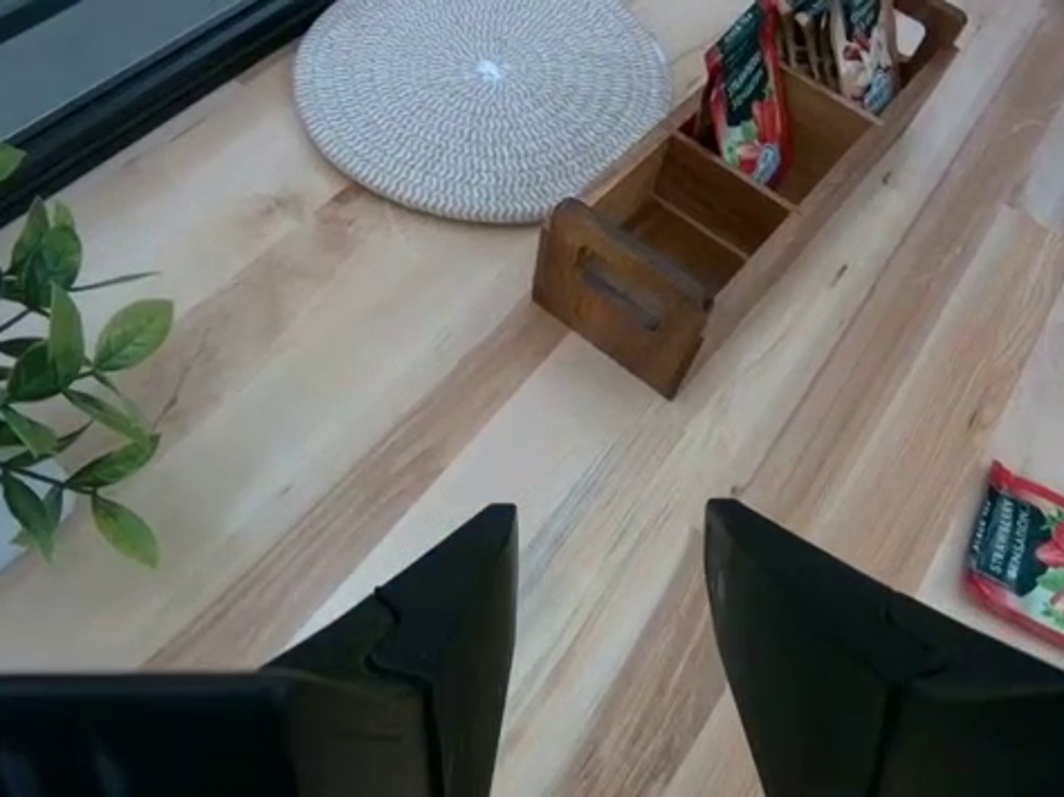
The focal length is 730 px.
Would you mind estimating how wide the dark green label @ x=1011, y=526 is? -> Probably around 2.6cm.
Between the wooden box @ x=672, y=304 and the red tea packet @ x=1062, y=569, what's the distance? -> Straight line: 19.1cm.
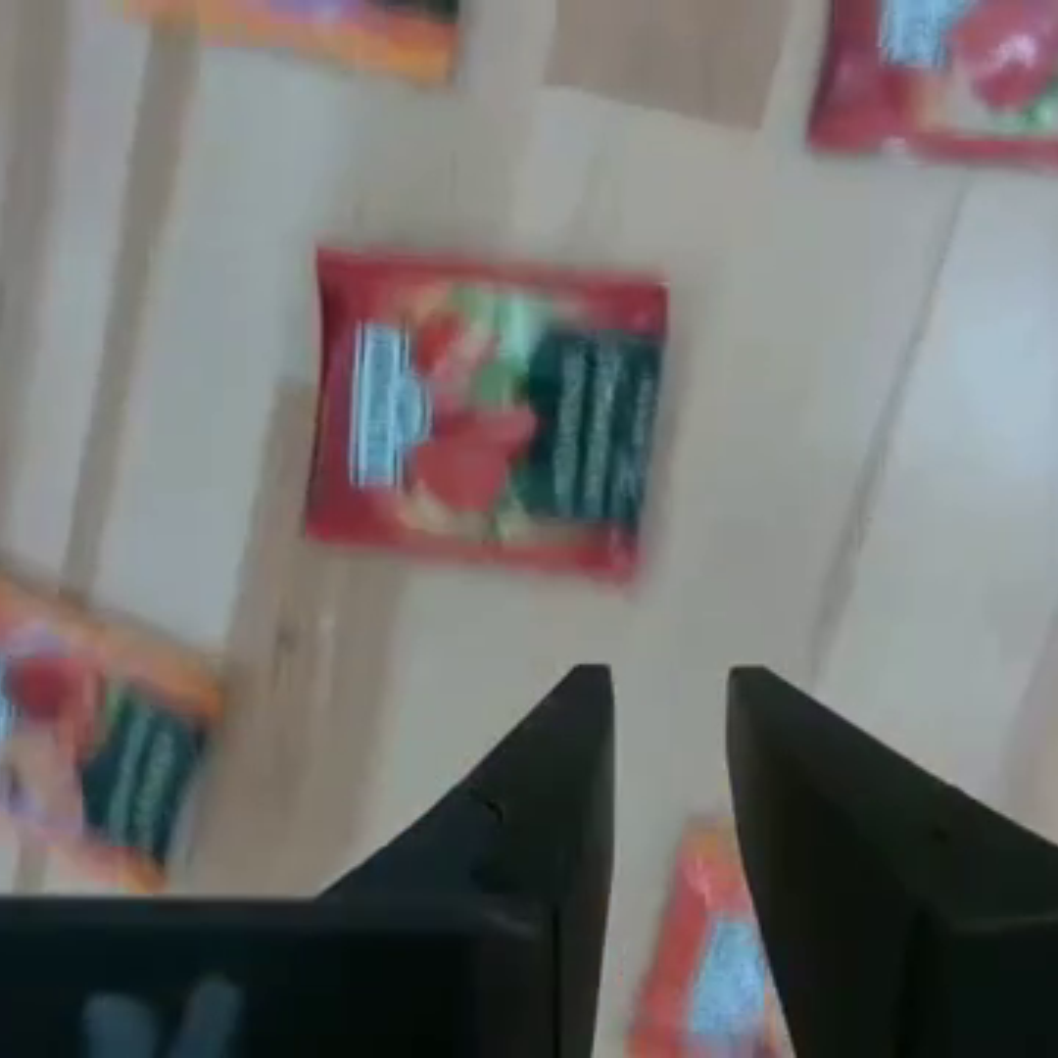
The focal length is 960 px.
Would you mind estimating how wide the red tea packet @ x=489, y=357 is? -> Probably around 7.3cm.
